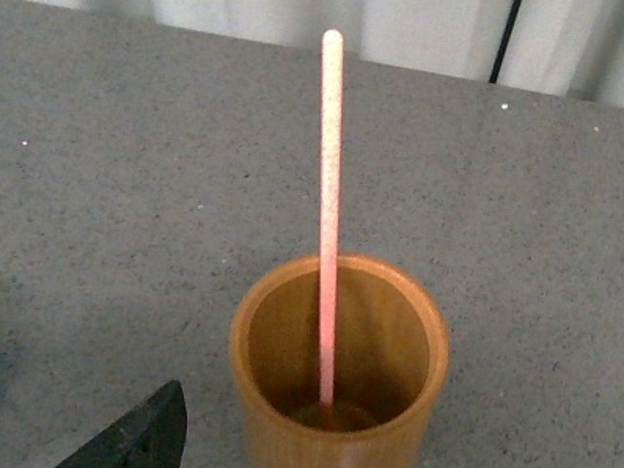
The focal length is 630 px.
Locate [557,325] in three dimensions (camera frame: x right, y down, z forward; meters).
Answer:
(0.157, 0.059, 0.384)

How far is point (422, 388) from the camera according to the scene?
23.1 centimetres

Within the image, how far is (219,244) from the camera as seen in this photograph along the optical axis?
0.421 m

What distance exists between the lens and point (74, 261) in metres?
0.409

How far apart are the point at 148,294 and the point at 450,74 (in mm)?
333

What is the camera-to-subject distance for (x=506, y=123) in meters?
0.519

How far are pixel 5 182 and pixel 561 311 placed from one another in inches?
15.17

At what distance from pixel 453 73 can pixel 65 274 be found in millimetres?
363

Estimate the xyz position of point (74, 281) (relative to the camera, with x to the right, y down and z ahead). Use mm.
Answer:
(-144, 30, 399)

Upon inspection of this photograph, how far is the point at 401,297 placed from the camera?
0.242 m

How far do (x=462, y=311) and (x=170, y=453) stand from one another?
1.044 feet

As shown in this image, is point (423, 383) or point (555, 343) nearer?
point (423, 383)

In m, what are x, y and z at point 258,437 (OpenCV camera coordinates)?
(-0.019, 0.074, 0.227)

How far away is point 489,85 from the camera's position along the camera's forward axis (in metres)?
0.553

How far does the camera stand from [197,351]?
0.367 meters

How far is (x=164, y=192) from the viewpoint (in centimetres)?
45.1

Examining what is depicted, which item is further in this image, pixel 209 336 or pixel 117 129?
pixel 117 129

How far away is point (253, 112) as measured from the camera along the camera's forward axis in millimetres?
513

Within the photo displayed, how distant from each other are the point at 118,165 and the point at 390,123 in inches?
8.30

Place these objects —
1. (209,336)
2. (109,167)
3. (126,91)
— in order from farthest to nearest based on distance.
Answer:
(126,91) > (109,167) > (209,336)

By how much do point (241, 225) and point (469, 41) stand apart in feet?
0.857

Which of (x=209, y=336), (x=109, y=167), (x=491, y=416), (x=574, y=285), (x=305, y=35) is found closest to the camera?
(x=491, y=416)

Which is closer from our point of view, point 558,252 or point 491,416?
point 491,416
